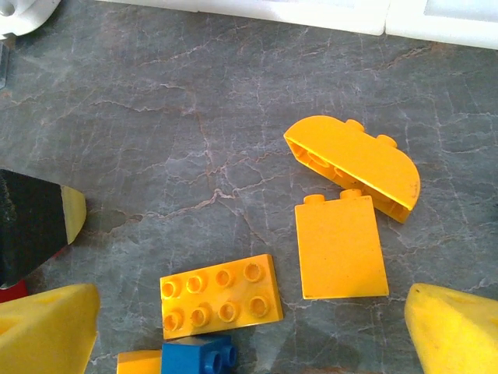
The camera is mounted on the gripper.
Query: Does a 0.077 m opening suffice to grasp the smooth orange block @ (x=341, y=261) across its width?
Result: Yes.
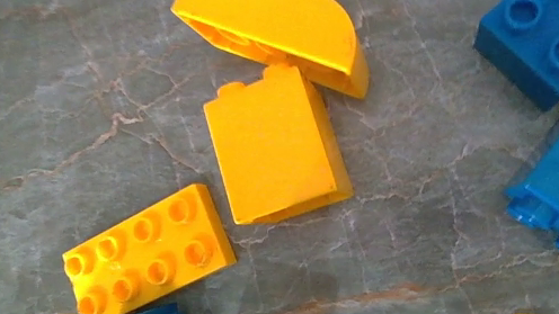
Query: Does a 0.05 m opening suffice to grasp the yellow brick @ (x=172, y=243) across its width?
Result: Yes.
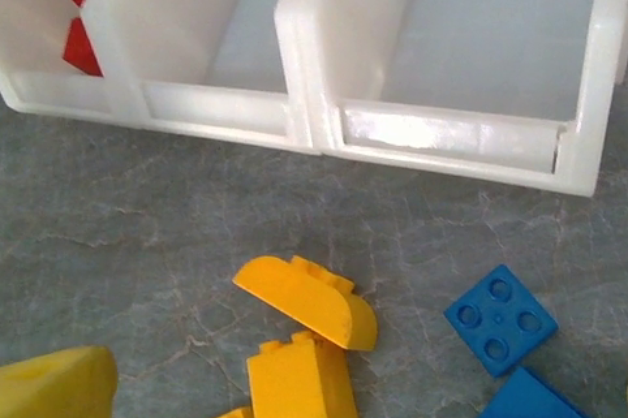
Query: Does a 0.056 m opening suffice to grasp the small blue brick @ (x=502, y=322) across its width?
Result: Yes.
